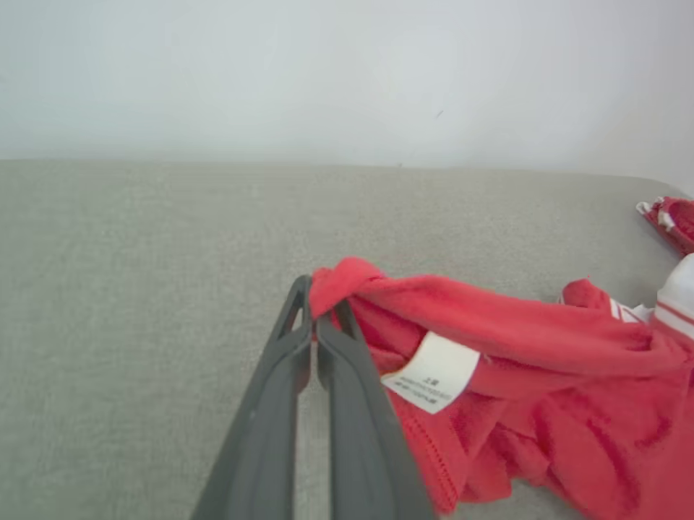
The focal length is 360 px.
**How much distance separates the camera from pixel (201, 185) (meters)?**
I'd say 0.293 m.

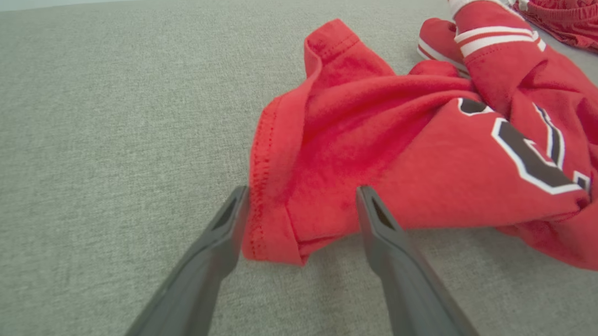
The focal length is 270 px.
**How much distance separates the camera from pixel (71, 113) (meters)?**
I'd say 0.159 m.

